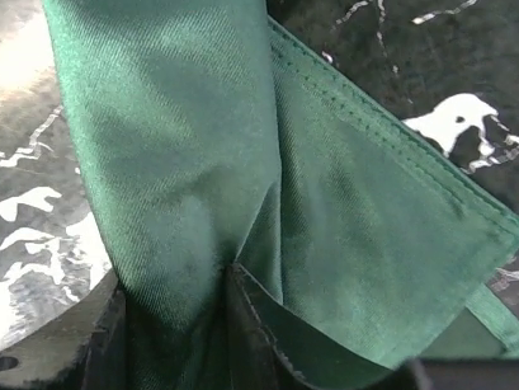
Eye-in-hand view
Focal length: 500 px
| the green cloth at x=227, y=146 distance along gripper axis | 1 centimetre. |
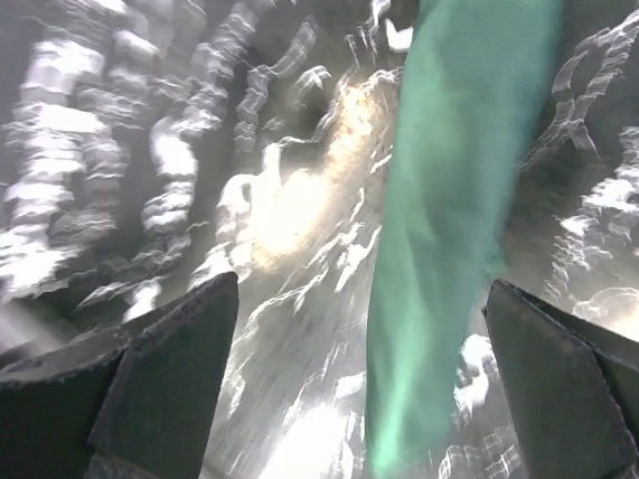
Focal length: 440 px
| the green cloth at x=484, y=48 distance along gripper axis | 10 centimetres. |
